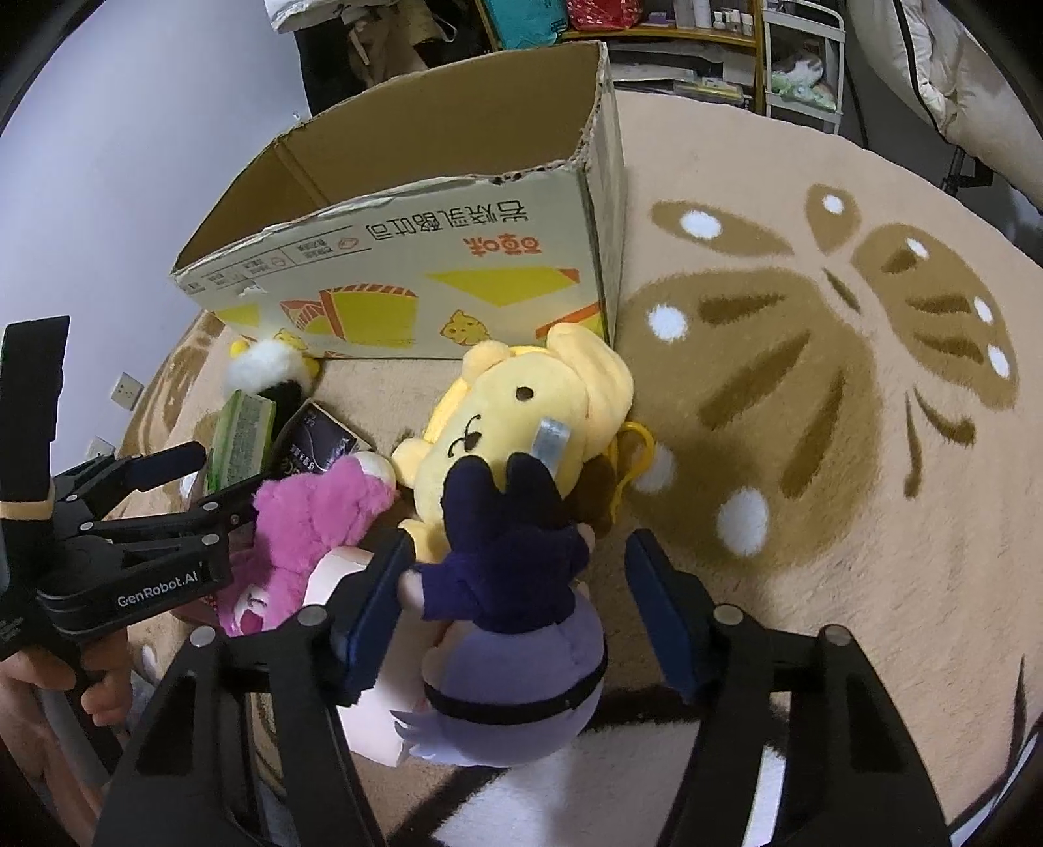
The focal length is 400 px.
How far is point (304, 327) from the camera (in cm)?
19.9
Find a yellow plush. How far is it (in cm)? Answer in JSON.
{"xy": [573, 380], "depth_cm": 14.3}
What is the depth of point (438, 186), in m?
0.10
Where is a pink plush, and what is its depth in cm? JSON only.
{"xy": [309, 516], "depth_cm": 13.5}
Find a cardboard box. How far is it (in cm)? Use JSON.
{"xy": [450, 207], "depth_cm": 10.6}
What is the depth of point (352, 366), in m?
0.23
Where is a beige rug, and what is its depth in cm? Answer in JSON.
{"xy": [831, 342], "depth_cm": 15.8}
